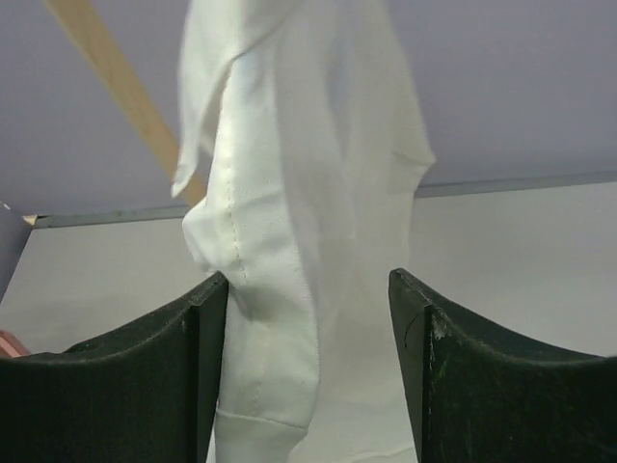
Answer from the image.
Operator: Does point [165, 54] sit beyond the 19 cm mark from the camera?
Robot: Yes
